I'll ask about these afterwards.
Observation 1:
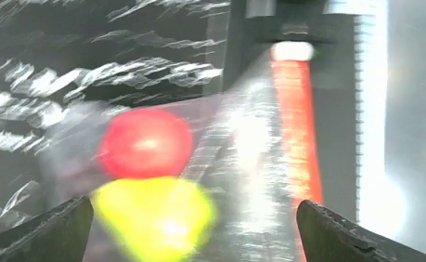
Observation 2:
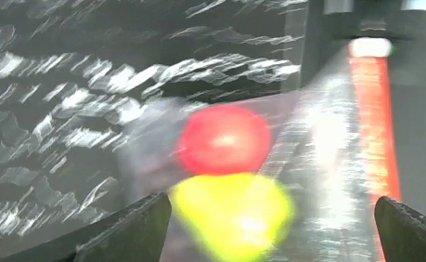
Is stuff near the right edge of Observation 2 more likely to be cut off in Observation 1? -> no
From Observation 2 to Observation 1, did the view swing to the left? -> no
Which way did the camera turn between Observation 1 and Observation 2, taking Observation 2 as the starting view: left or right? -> right
